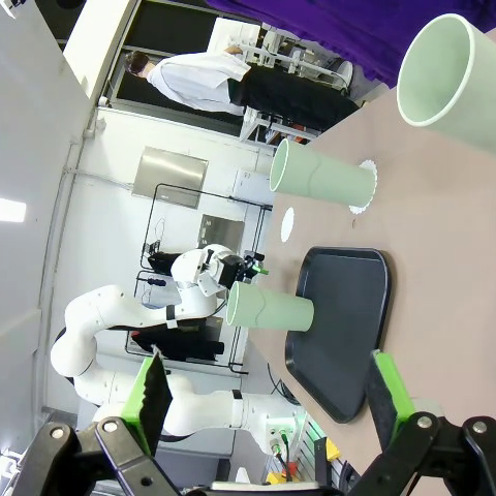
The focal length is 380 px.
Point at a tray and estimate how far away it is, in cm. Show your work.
Position in the image: (340, 331)
Endpoints: (320, 405), (352, 249)
Size in pixels = sqrt((352 - 320)^2 + (405 - 249)^2) = 159 px
Real size: about 26.5 cm
Depth = focal length * real size / size in pixels = 380 * 26.5 / 159 = 63.3 cm
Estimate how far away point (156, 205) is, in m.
4.200
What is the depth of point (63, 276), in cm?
406.6
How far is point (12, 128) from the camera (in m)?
2.563
